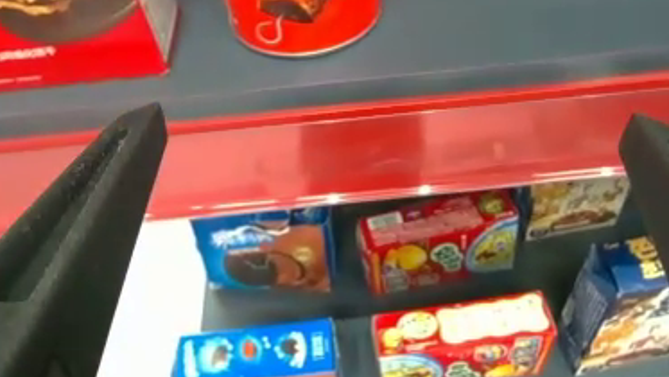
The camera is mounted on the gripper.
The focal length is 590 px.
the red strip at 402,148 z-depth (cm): 22.1
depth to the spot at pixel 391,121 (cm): 21.4
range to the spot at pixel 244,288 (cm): 61.7
